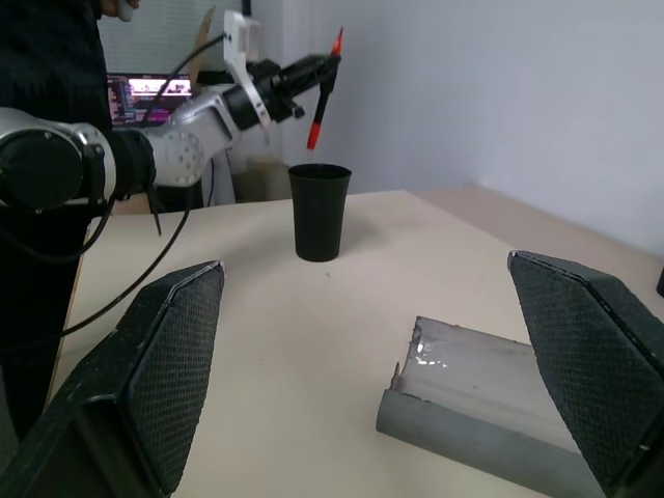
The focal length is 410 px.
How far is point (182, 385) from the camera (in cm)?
7.2
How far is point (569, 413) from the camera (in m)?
0.077
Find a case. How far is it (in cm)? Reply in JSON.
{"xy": [489, 411], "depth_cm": 32.4}
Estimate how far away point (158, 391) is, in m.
0.064
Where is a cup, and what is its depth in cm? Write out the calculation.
Pixel: (316, 213)
Endpoints: (294, 212), (343, 212)
Size in the image = 343 − 294 = 49 px
Real size ≈ 6.5 cm
Depth = focal length × real size / size in the image = 410 × 6.5 / 49 = 54.4 cm
